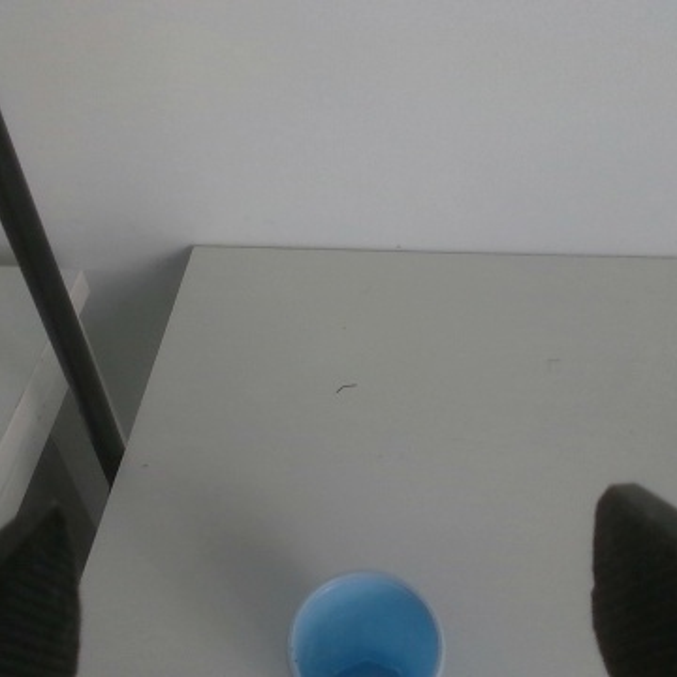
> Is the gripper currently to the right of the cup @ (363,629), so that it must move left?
No
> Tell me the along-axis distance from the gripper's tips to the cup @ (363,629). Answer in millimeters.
Approx. 242 mm
